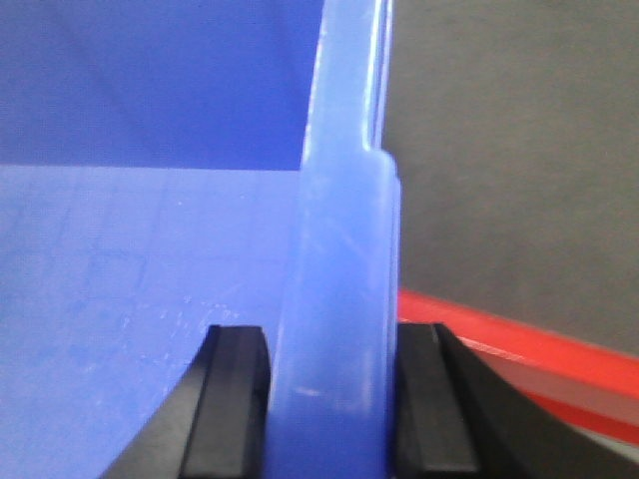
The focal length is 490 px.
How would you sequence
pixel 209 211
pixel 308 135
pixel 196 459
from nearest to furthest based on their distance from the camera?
pixel 196 459
pixel 308 135
pixel 209 211

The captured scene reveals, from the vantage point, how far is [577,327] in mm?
435

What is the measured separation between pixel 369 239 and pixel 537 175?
0.493 metres

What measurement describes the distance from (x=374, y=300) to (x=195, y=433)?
4.0 centimetres

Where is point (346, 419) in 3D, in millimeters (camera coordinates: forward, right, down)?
(88, 6, 35)

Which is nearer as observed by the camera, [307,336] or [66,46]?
[307,336]

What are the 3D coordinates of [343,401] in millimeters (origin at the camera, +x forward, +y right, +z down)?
(89, 5, 32)

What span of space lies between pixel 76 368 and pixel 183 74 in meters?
0.173

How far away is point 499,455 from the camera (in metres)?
0.067

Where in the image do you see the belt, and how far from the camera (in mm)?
(520, 150), 557 mm

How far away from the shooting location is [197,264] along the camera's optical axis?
29.2 centimetres

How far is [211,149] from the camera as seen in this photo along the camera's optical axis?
29.9cm

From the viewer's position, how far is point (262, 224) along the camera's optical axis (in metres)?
0.301

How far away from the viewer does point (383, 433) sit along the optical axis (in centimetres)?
8.7

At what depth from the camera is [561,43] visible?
65.3 cm

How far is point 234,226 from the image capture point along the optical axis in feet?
0.988

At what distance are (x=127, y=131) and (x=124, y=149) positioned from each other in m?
0.022

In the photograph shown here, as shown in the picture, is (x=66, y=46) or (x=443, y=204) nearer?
(x=66, y=46)
